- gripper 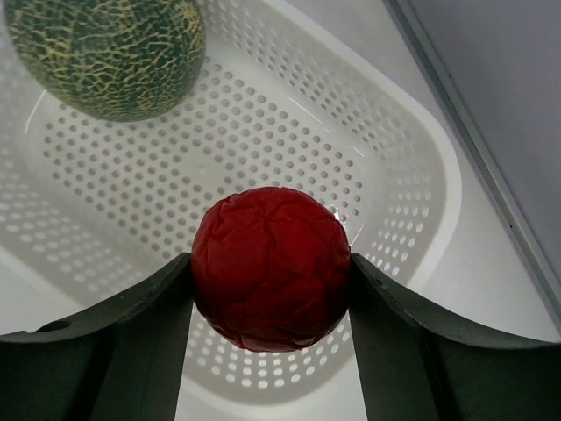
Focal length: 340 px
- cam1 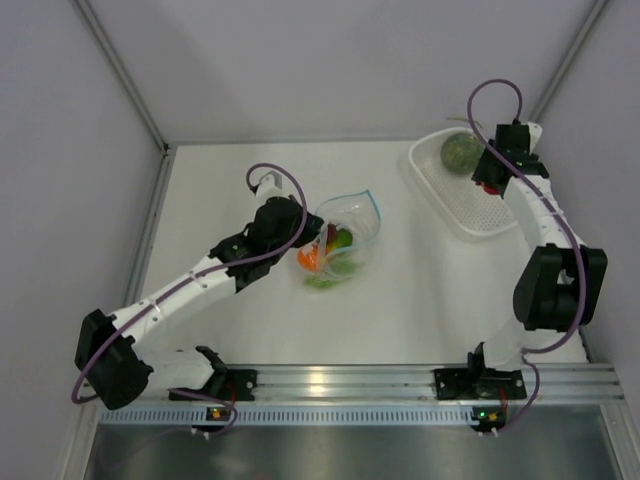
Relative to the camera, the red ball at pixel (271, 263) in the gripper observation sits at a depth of 11 centimetres.
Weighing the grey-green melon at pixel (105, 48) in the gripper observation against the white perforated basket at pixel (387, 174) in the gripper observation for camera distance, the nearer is the grey-green melon.
